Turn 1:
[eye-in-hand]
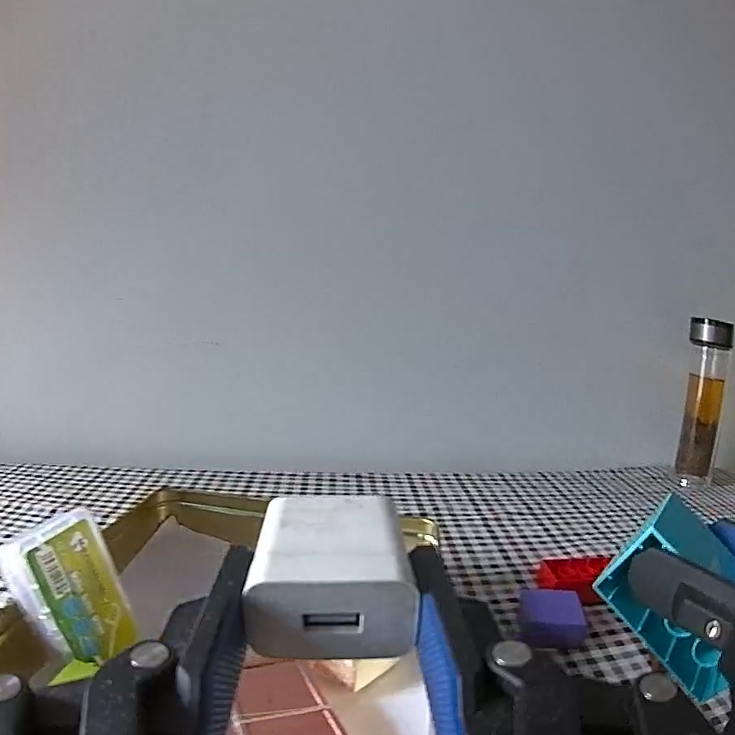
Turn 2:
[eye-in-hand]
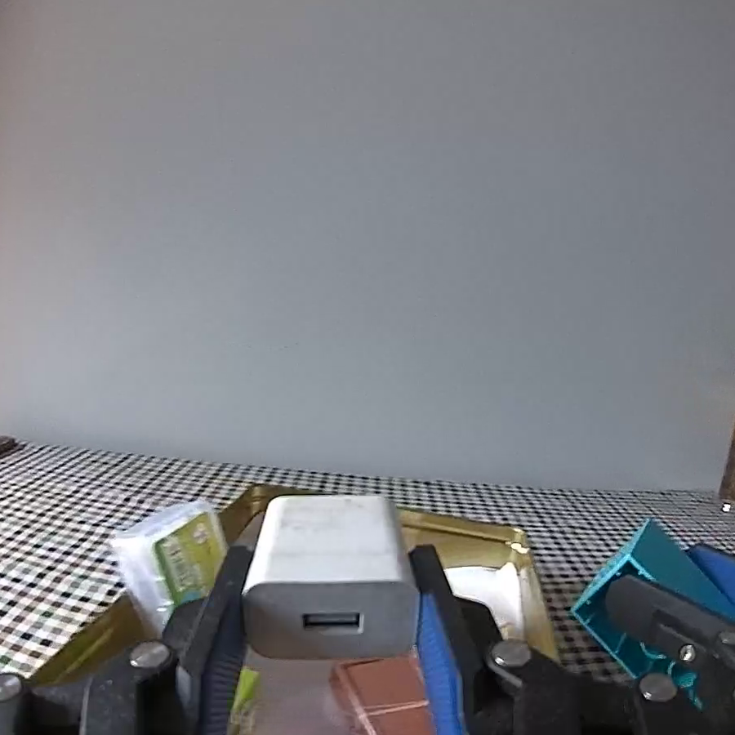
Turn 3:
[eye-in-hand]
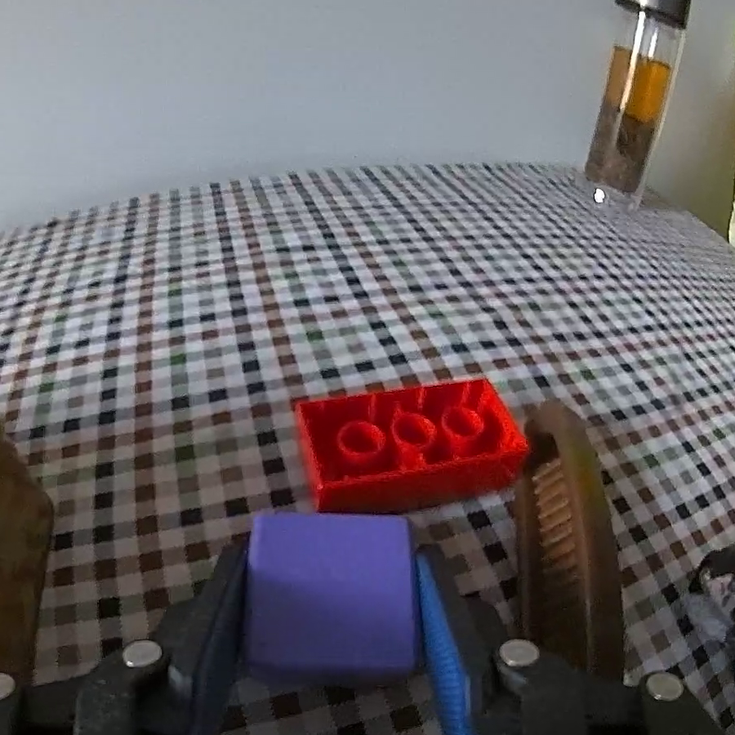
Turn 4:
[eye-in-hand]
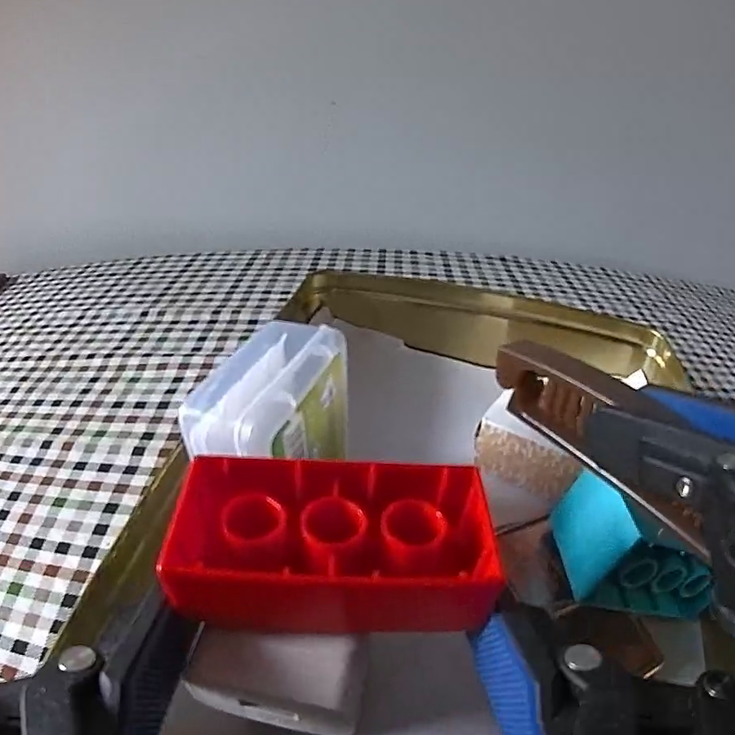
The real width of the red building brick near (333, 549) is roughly 35 mm.
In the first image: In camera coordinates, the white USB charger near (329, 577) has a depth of 99 mm.
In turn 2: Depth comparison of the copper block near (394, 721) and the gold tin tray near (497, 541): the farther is the gold tin tray.
